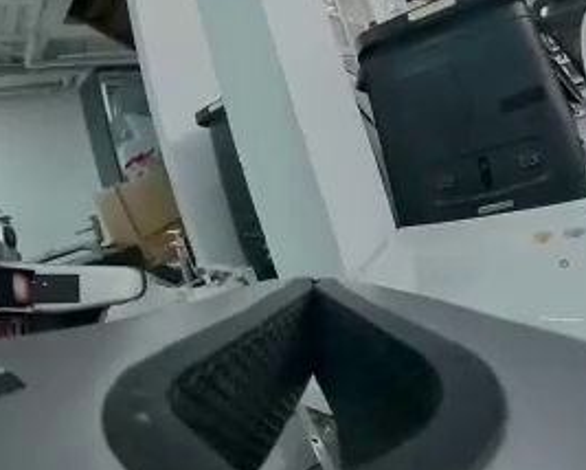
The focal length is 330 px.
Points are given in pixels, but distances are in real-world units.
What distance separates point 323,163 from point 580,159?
28.35 inches

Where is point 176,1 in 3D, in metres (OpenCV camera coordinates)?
(-0.649, -1.179, 1.389)

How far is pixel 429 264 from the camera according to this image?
662 millimetres

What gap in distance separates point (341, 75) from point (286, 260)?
1.532 feet

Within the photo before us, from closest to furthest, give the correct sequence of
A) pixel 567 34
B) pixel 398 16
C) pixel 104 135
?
pixel 398 16, pixel 567 34, pixel 104 135

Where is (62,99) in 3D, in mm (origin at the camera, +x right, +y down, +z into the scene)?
(-2817, -1409, 3313)

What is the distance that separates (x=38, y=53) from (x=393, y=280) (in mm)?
3891

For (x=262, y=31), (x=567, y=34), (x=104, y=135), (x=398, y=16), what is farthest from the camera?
(x=104, y=135)

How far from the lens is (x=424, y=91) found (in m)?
0.80

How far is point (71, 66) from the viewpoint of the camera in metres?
3.00

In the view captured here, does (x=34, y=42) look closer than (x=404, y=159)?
No

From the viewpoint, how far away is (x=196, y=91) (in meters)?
1.51

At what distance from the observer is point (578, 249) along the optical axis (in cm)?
47.1

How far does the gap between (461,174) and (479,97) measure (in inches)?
8.54

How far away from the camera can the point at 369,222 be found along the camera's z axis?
769 mm

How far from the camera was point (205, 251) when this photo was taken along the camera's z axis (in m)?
1.58

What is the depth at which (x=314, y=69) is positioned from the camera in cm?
65.7

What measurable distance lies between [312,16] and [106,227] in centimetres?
161.3

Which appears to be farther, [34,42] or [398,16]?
[34,42]

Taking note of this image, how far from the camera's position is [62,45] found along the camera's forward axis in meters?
2.79

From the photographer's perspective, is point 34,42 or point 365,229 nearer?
point 365,229

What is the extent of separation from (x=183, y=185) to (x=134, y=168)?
0.55 metres

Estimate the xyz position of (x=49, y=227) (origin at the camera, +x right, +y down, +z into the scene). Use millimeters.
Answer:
(-2652, 83, 3301)
